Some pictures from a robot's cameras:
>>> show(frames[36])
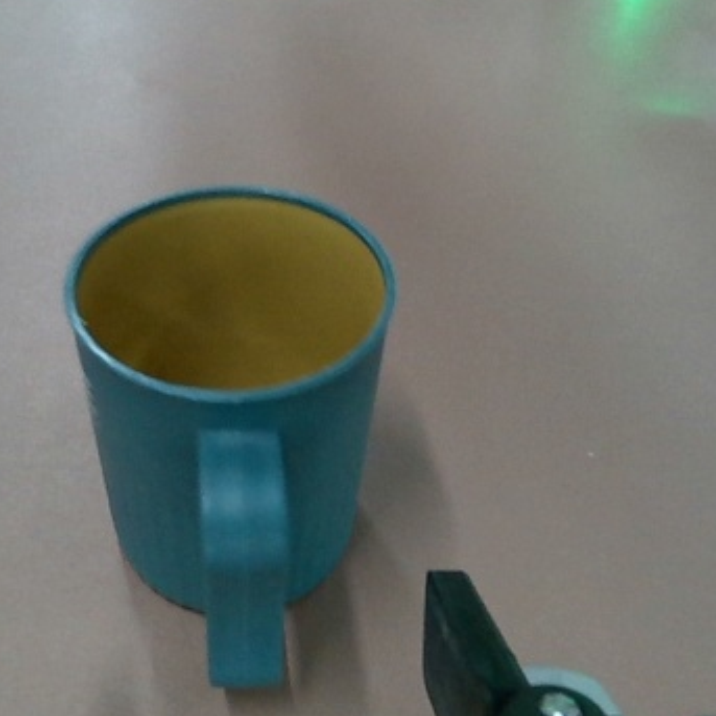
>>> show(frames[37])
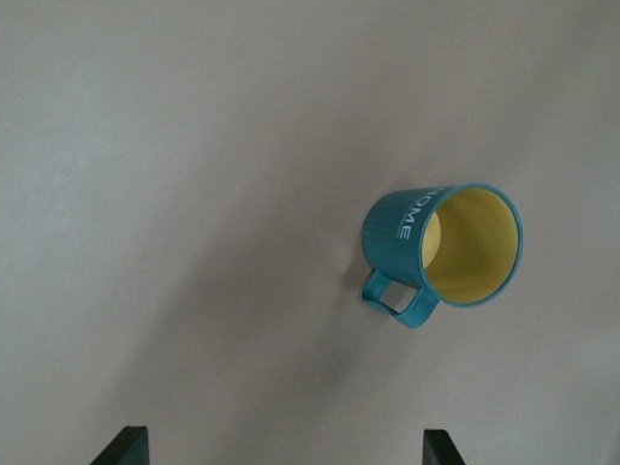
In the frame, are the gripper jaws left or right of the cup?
left
